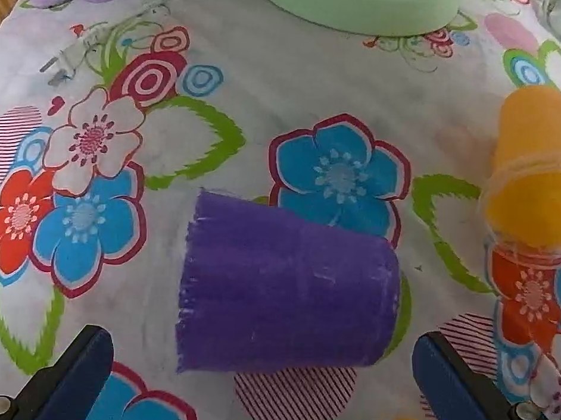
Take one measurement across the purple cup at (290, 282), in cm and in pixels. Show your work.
True size ≈ 5.3 cm
Edges: (282, 369), (297, 216)
Size in pixels = √((297 − 282)² + (369 − 216)²) = 154 px
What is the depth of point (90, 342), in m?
0.096
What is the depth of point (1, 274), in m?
0.178
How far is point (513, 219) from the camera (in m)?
0.163
